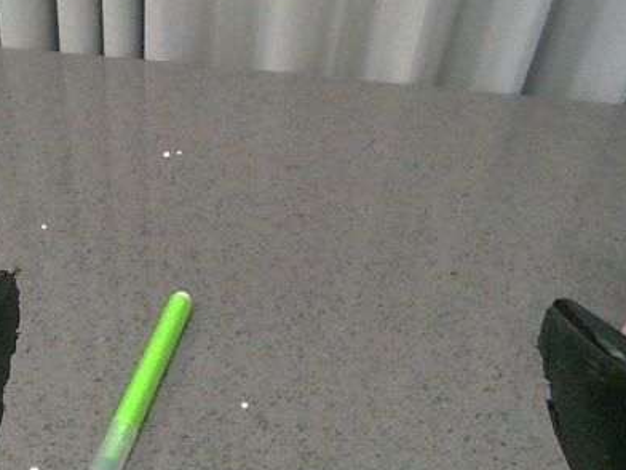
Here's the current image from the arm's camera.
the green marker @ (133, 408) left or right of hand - Left
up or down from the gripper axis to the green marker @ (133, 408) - Down
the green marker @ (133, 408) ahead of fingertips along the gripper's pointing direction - 15.1 cm
